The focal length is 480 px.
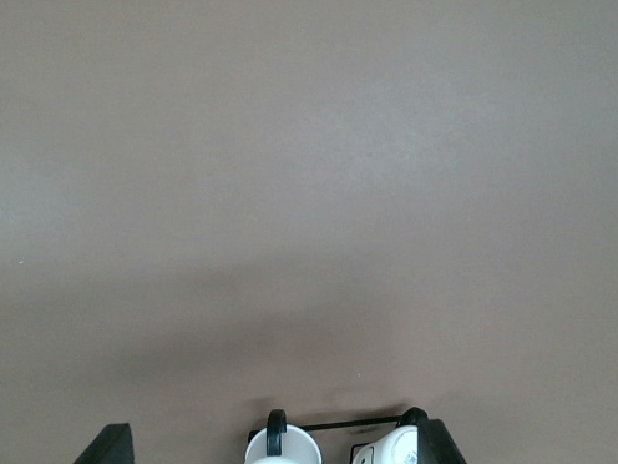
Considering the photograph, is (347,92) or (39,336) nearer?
(347,92)

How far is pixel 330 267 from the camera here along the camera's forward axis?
0.627 meters

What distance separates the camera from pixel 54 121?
621 millimetres

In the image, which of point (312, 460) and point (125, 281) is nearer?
point (312, 460)

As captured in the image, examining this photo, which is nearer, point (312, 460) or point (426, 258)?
point (312, 460)

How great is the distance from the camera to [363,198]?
2.028ft

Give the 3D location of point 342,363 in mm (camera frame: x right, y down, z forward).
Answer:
(44, 176, 638)

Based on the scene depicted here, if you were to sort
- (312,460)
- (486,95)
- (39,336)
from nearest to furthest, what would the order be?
1. (312,460)
2. (486,95)
3. (39,336)

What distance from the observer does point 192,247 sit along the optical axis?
0.630 metres

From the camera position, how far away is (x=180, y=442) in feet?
2.150

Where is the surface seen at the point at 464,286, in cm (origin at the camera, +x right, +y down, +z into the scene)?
(20.1, 7.1, 62.4)

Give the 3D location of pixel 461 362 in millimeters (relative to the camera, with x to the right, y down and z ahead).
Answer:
(203, 173, 633)

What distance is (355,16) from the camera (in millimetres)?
598

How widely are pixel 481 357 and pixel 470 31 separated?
1.353 ft

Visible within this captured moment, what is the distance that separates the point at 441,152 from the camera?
610 millimetres

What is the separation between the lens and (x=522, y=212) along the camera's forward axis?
0.613 meters

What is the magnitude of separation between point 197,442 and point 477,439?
385 mm

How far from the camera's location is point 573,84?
1.959ft

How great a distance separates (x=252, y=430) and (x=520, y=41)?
23.95 inches

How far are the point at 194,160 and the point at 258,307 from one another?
0.207 meters

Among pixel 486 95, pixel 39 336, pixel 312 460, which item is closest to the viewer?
pixel 312 460

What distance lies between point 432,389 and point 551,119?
378 millimetres

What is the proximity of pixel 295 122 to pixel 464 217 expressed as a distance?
24.5cm
